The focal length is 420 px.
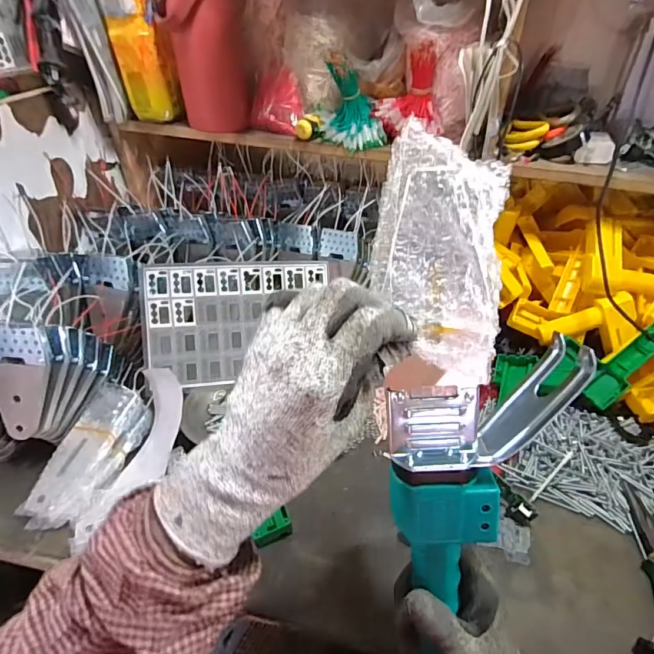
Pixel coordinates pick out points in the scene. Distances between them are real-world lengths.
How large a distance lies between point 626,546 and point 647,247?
46.4 centimetres

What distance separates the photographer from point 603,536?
464 millimetres

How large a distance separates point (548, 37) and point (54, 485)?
37.45 inches

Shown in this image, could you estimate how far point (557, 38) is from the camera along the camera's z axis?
0.677m

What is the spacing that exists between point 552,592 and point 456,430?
1.036ft

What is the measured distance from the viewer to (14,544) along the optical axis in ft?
1.648

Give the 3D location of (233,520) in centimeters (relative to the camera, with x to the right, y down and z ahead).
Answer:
(-4.9, 10.5, 23.0)

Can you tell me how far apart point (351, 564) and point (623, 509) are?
341 mm

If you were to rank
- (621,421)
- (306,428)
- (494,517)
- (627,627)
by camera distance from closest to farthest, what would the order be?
(306,428), (494,517), (627,627), (621,421)

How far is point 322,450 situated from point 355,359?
54 mm

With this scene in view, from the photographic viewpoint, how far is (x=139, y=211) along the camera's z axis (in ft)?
2.421

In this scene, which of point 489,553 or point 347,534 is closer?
point 489,553

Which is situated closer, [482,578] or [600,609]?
[482,578]

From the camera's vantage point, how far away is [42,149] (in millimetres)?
641

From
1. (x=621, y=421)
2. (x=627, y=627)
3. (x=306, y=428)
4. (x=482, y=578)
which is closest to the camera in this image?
(x=306, y=428)

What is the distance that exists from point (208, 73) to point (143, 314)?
0.351 metres

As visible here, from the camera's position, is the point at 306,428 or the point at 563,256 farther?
the point at 563,256

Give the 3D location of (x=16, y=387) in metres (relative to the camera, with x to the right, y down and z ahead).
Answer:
(-0.347, 0.071, 0.515)

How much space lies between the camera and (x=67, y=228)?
26.79 inches

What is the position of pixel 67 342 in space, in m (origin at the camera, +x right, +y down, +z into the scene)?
(-0.311, 0.021, 0.550)

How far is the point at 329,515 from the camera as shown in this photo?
1.693 ft

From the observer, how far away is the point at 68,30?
617 millimetres

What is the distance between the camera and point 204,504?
232 mm
